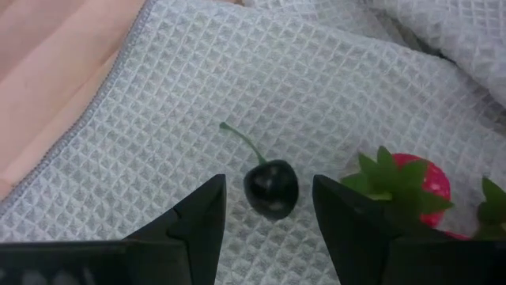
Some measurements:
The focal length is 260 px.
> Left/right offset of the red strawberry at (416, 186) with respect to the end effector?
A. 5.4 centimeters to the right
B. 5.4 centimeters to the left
A. 5.4 centimeters to the right
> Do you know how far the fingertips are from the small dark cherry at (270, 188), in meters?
0.004 meters
